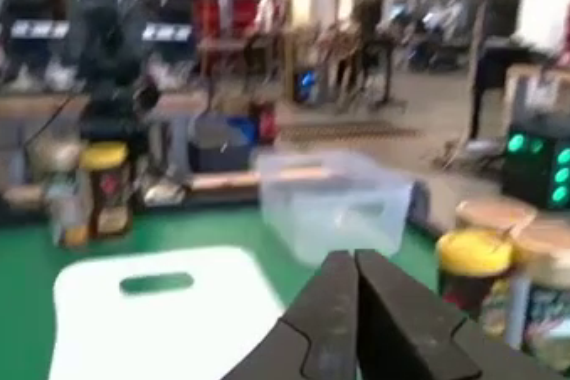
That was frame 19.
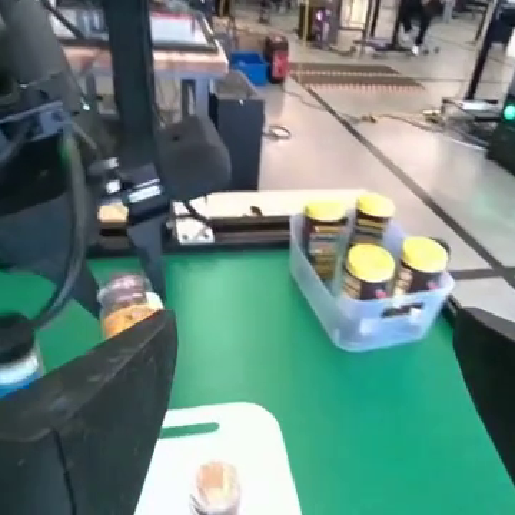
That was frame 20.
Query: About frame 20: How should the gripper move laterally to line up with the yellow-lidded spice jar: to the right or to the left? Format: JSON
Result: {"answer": "right"}
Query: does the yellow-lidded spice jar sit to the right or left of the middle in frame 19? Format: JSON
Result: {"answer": "right"}
